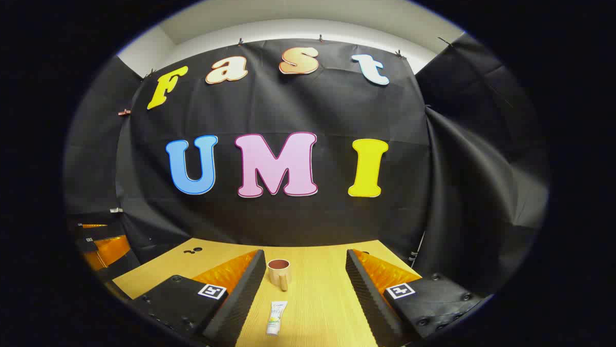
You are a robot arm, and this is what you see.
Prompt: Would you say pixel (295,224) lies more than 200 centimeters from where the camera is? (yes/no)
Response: no

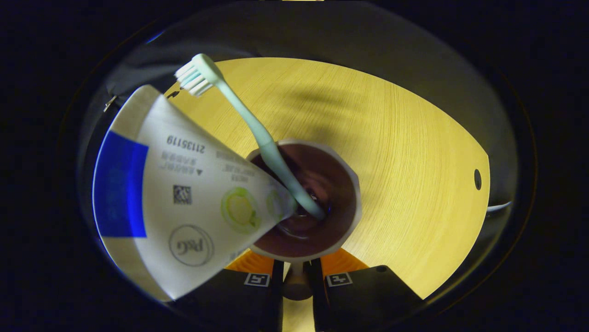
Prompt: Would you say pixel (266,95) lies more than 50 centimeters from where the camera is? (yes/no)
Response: no

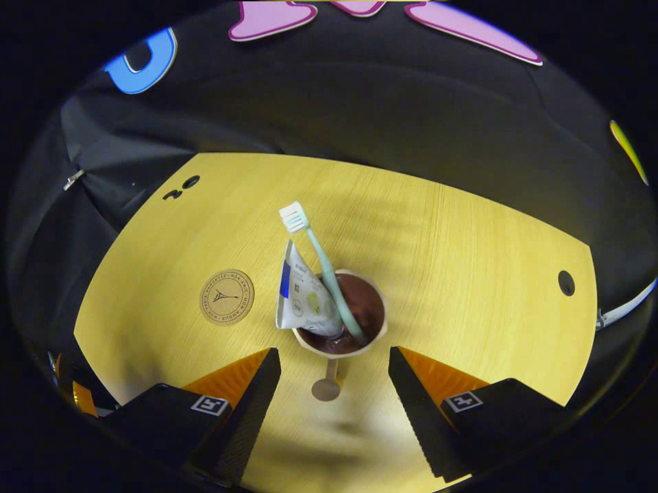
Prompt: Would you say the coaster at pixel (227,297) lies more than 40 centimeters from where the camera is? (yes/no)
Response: no

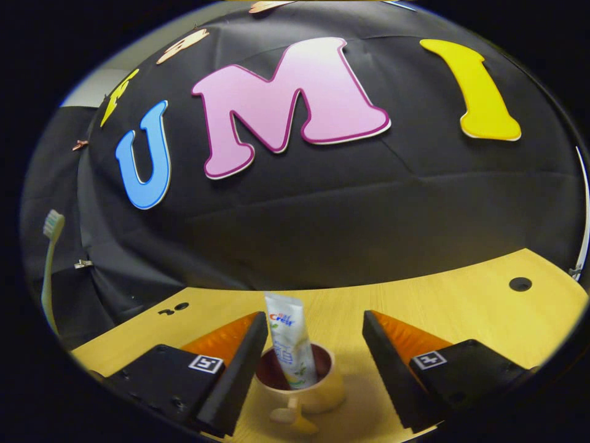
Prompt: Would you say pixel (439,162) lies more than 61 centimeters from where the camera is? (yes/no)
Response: no

